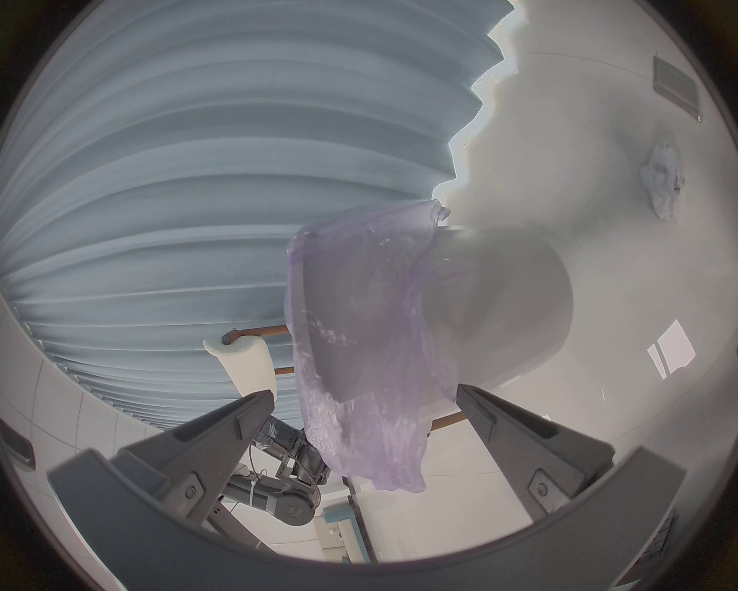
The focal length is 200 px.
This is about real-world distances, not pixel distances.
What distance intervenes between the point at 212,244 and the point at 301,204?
0.335 m

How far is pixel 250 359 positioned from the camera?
1.768 ft

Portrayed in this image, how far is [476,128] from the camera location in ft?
1.437

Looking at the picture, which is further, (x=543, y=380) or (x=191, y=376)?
(x=191, y=376)

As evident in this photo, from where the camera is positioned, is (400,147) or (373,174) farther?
(373,174)

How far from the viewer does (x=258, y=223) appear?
1.521 feet

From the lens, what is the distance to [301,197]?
1.628 ft

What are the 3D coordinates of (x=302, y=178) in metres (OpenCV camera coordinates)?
(-0.182, -0.326, 0.490)

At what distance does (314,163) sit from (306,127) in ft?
0.336

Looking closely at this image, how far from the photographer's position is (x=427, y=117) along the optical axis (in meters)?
0.429

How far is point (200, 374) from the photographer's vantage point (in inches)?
35.31

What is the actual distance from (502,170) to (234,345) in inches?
33.44

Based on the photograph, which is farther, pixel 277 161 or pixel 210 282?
pixel 210 282

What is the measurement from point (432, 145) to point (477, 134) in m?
0.146

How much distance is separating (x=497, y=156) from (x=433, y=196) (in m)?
0.268

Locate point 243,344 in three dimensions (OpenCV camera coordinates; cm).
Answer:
(-35.1, 13.5, 49.5)

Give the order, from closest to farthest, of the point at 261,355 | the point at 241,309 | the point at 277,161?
the point at 277,161 → the point at 261,355 → the point at 241,309

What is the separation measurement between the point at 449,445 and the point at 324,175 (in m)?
1.020

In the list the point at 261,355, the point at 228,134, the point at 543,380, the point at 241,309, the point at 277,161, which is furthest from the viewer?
the point at 241,309

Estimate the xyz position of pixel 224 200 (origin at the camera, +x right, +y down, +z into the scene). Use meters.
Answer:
(-0.379, -0.250, 0.423)

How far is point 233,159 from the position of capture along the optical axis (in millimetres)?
371

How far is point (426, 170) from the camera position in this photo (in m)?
0.496

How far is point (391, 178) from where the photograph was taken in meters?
0.552
